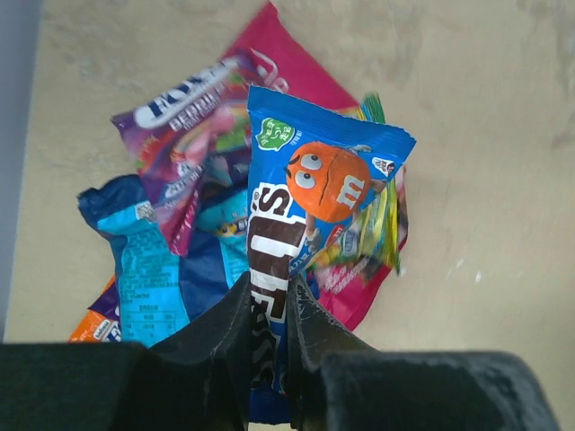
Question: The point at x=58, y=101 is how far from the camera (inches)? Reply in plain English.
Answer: Measured from the camera, the point at x=58, y=101 is 14.5 inches away.

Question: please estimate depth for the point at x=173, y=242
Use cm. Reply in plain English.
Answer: The point at x=173, y=242 lies at roughly 22.5 centimeters from the camera.

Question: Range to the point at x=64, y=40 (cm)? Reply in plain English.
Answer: The camera is separated from the point at x=64, y=40 by 36.5 centimeters.

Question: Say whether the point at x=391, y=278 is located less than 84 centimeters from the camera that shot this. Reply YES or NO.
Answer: YES

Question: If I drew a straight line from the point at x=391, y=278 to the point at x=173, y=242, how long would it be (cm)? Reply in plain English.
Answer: The 3D distance between the point at x=391, y=278 and the point at x=173, y=242 comes to 21.3 centimeters.

